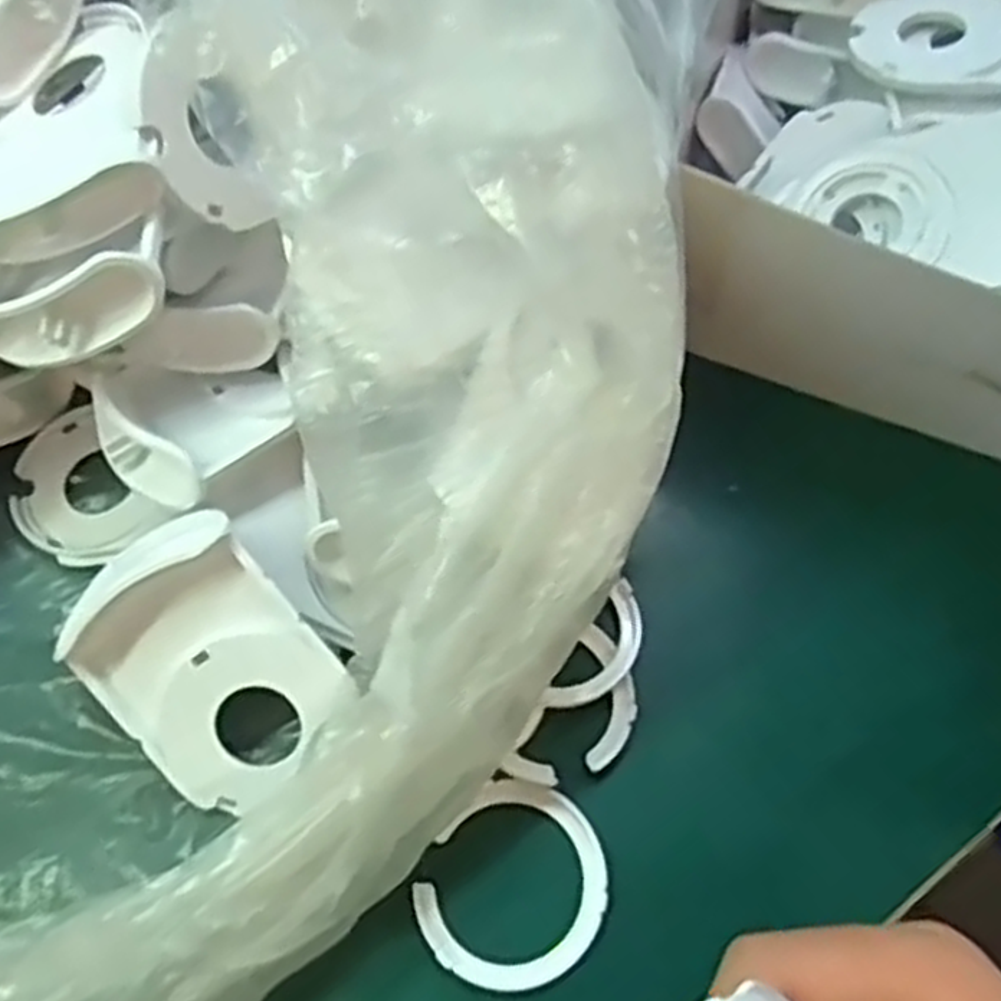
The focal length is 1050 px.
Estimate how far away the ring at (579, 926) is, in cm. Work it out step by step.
Edges: (510, 776), (510, 994)
Actual span ≈ 5.8 cm
Span in pixels = 994 - 776 = 218 px
Distance = focal length * actual span / span in pixels = 1050 * 5.8 / 218 = 27.9 cm
